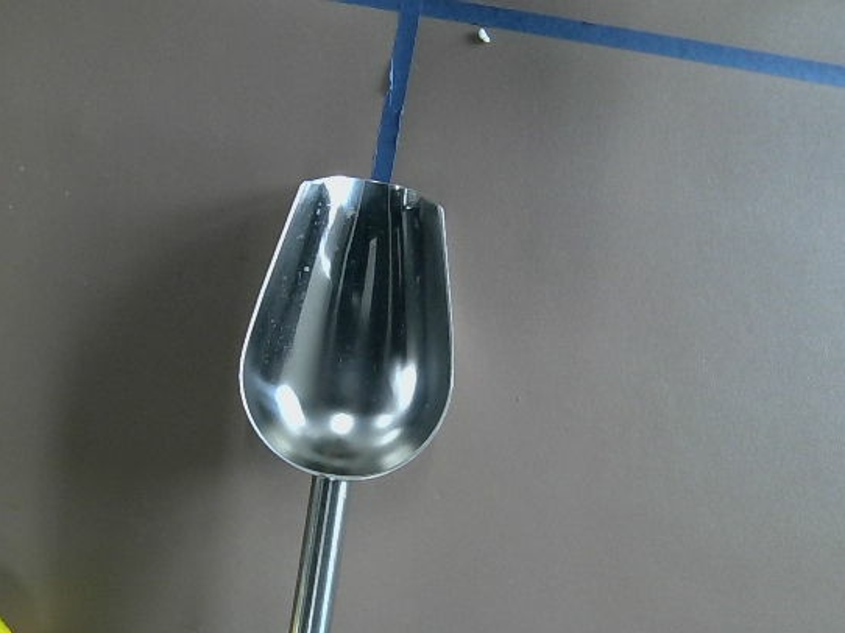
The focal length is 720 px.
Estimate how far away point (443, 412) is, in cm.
33.6
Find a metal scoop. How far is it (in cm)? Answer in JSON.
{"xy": [348, 351], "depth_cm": 34.2}
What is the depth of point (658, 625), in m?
0.380
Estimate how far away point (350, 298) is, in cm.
34.5
